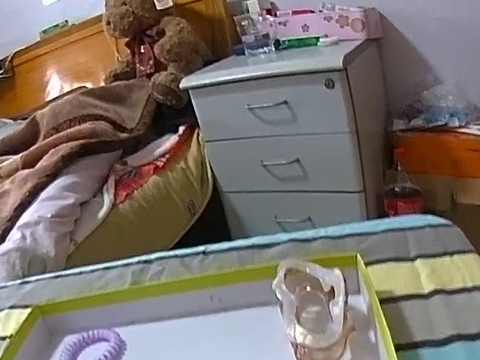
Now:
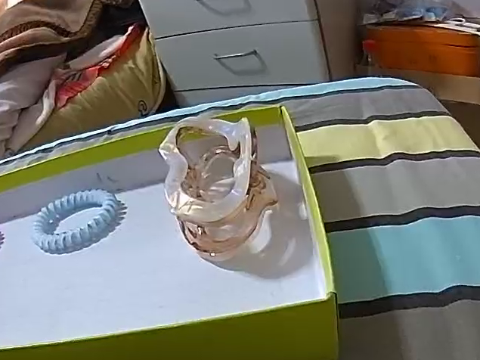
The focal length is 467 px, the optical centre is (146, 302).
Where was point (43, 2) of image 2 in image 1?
[100, 96]
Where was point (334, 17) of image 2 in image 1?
[368, 124]
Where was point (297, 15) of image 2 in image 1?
[338, 127]
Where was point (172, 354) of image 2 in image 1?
out of view
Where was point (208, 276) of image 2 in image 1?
out of view
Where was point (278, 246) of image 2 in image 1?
out of view
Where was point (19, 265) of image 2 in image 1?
out of view
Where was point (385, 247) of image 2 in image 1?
out of view
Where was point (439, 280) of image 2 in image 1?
out of view
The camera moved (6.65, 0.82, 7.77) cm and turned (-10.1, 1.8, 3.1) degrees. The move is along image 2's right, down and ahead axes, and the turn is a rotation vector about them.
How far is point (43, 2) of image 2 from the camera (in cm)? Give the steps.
In image 1: (100, 96)
Lens distortion: too large to triangulate
Depth by eye ≈ 100.8 cm
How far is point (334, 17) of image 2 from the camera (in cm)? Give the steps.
In image 1: (368, 124)
Lens distortion: too large to triangulate
Depth by eye ≈ 79.6 cm
